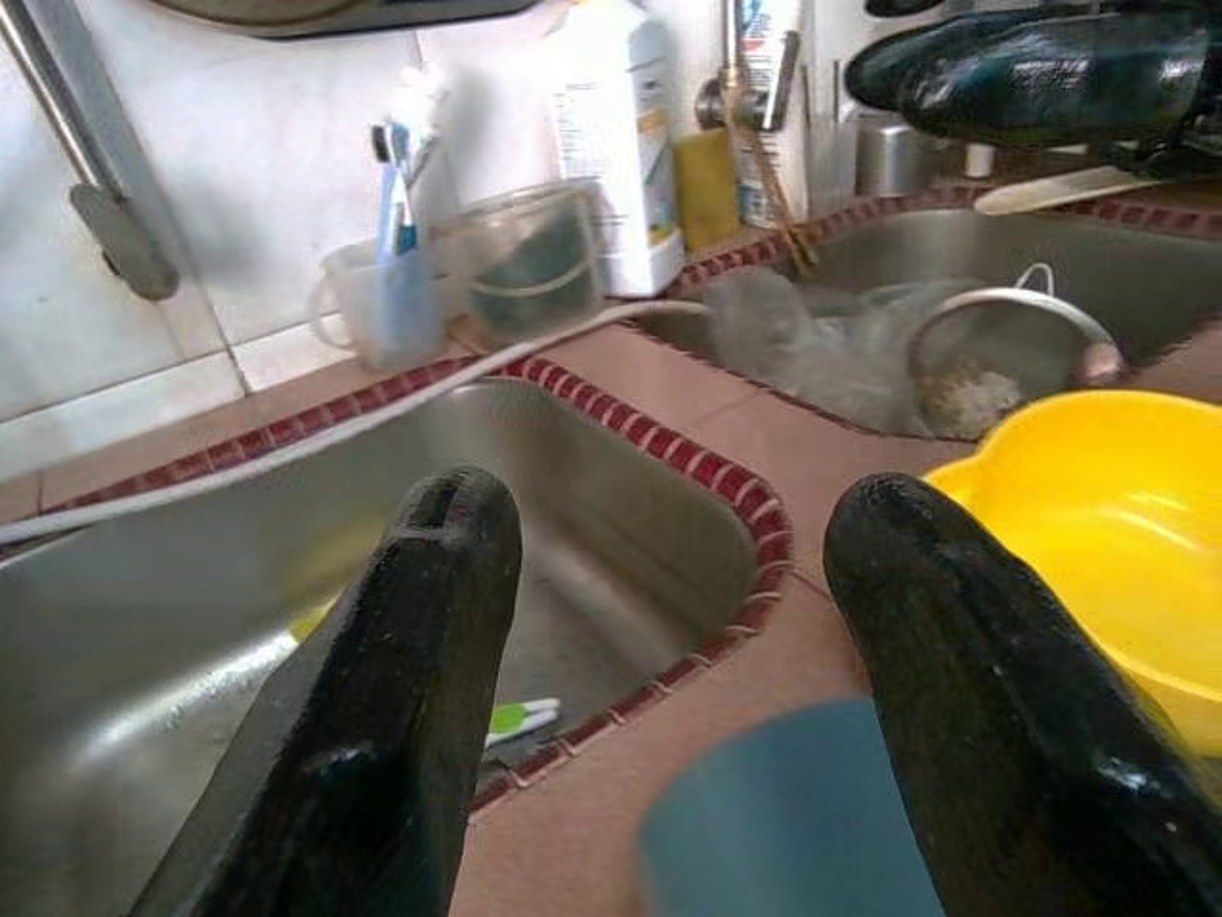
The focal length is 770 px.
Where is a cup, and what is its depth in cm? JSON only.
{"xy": [388, 306], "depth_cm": 52.0}
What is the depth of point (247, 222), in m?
0.510
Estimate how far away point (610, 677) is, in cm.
47.7
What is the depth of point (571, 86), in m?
0.534
